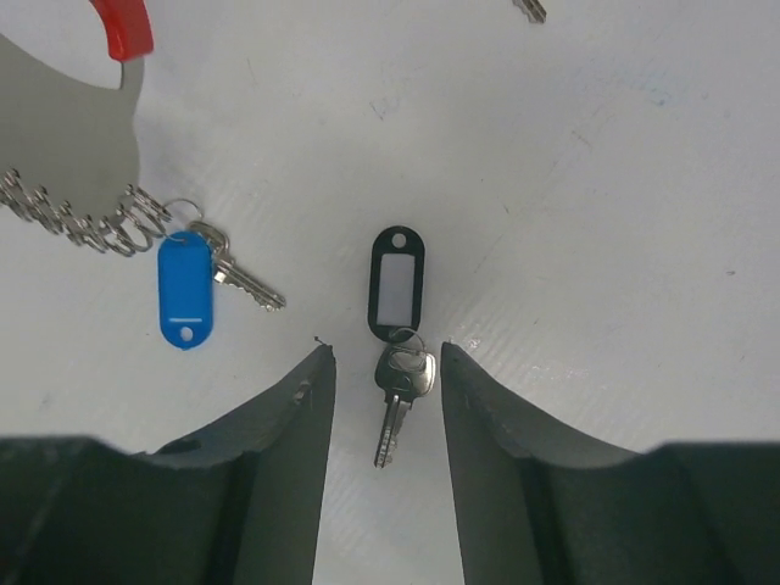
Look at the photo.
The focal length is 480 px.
Relative to the gripper, the thin silver key located at (228, 273) is on the left.
The blue-tagged key located at (185, 271) is, relative to the gripper in this image, on the left.
